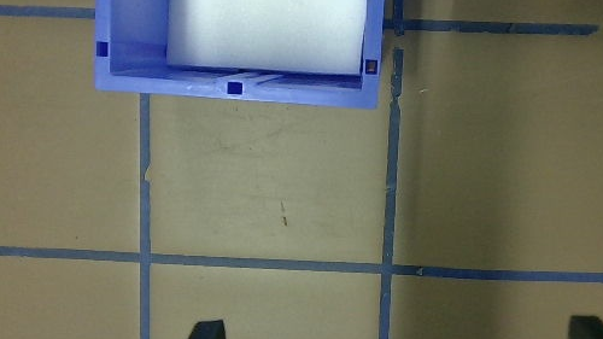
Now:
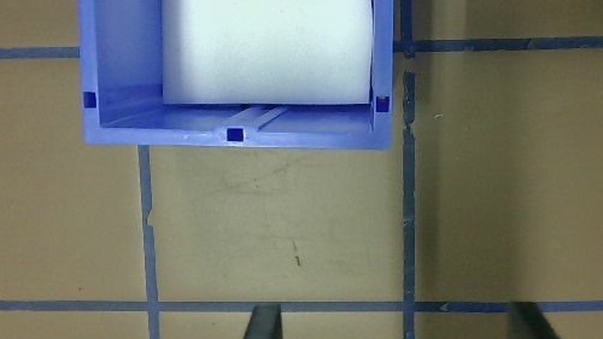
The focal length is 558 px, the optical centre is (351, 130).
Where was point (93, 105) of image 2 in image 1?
[105, 54]
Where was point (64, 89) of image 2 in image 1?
[75, 48]
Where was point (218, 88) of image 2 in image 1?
[219, 52]
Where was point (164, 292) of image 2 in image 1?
[156, 245]
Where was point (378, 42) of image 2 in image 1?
[369, 10]
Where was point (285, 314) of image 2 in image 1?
[268, 271]
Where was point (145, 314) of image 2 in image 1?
[137, 265]
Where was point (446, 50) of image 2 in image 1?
[434, 29]
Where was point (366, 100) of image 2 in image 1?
[356, 70]
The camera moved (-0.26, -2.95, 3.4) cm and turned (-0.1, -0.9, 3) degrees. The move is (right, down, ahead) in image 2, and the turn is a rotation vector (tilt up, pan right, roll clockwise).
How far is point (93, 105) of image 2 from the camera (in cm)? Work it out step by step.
Match in image 1: (105, 54)
Lens distortion: small
Corrected for the turn = (105, 54) rotated by (0.1, 0.9, -3) degrees = (112, 66)
Parallax in y = 66 - 105 = -39 px
Pixels from centre = 66 - 130 = -64 px
Depth = (focal length × move down - pixels from centre × move ahead) / parallax = (558 × (-2.95) - (-64) × 3.4) / (-39) = (-1646.1 - (-217.6)) / (-39) = -1428.5 / (-39) = 36.6 cm
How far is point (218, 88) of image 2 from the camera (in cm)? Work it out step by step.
Match in image 1: (219, 52)
Lens distortion: small
Corrected for the turn = (219, 52) rotated by (0.1, 0.9, -3) degrees = (224, 58)
Parallax in y = 58 - 88 = -30 px
Pixels from centre = 58 - 130 = -72 px
Depth = (focal length × move down - pixels from centre × move ahead) / parallax = (558 × (-2.95) - (-72) × 3.4) / (-30) = (-1646.1 - (-244.8)) / (-30) = -1401.3 / (-30) = 46.7 cm
